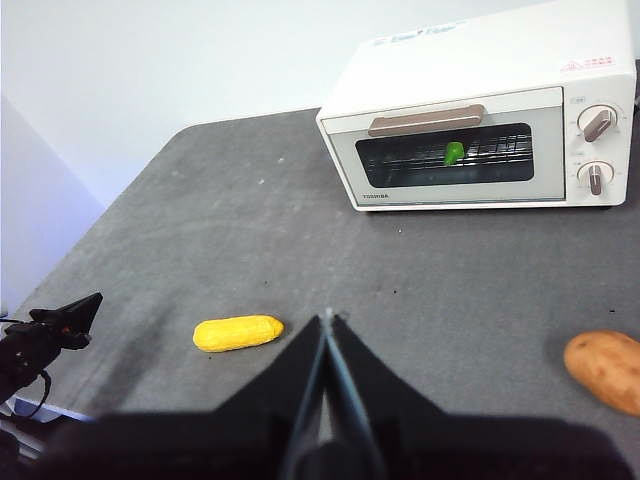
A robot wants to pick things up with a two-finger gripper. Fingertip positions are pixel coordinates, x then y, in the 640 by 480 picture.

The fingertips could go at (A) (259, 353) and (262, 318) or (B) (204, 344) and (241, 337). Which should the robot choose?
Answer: A

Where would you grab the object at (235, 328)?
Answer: [[243, 360], [276, 313]]

